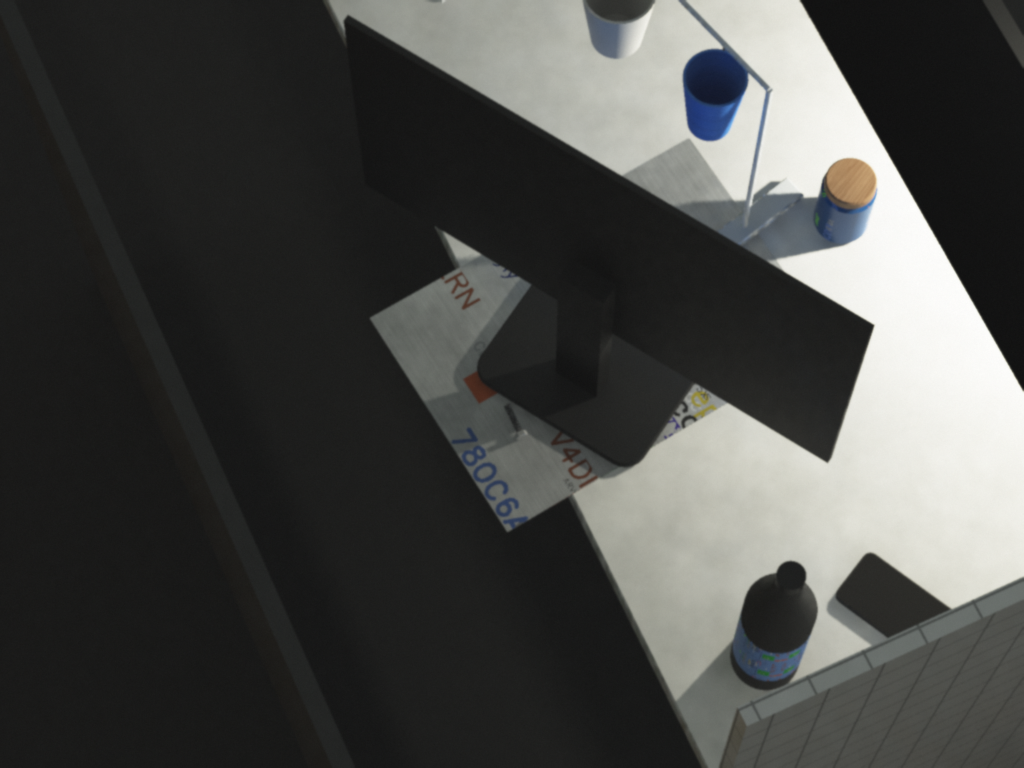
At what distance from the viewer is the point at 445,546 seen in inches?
149.40

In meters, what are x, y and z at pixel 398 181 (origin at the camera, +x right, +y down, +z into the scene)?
(-0.123, -0.219, 2.799)

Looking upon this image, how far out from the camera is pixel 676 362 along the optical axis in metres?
2.760

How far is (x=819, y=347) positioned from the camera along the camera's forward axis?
2.503 m

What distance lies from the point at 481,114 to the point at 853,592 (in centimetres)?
71.1

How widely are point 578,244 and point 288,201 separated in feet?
4.660

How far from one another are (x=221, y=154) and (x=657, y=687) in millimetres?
1078

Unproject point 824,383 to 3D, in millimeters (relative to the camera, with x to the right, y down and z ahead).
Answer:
(310, -1, 2570)

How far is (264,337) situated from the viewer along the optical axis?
3.916 meters

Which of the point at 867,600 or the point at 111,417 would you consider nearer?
the point at 867,600

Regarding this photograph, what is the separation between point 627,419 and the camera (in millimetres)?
2907

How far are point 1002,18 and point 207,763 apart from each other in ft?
5.089

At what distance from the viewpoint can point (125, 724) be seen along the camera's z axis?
3.701m

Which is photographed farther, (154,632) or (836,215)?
(154,632)

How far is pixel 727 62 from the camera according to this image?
2723 millimetres

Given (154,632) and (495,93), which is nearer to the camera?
(495,93)

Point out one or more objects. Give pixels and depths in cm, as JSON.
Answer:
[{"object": "cup", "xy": [713, 93], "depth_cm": 278.0}]

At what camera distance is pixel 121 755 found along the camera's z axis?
3684mm
